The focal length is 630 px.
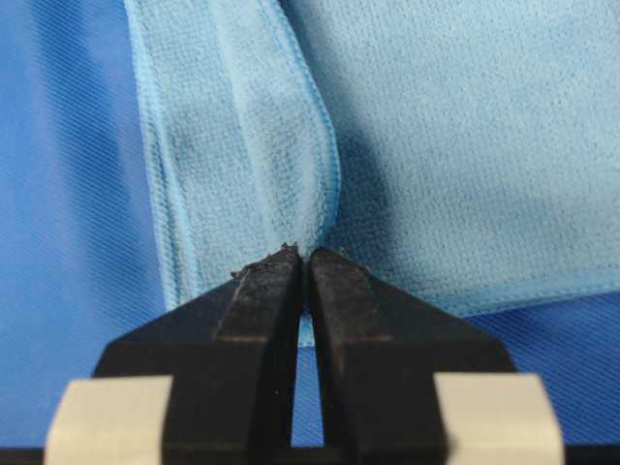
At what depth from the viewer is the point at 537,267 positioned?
7.22 inches

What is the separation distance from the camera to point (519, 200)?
7.28 inches

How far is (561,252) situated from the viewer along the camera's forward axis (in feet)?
0.57

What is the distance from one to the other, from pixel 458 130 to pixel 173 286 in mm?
97

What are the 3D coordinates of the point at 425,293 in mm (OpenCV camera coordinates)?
(35, 15, 186)

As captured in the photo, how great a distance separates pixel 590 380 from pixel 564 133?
0.07m

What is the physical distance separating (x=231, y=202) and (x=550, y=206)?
9.4cm

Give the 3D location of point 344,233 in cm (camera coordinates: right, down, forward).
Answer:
(1.1, -0.2, 18.9)

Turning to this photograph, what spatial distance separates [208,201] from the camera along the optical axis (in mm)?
191

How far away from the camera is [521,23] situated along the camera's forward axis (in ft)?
0.59

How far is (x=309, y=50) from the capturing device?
0.635ft

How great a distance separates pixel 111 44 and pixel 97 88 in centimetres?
1.5

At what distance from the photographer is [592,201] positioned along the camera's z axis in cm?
17.8

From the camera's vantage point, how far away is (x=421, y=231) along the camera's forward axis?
187 mm

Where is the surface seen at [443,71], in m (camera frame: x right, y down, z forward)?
(0.040, -0.050, 0.184)

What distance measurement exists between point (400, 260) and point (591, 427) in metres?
0.07

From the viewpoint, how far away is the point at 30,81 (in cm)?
20.9

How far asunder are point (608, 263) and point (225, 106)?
0.391 feet
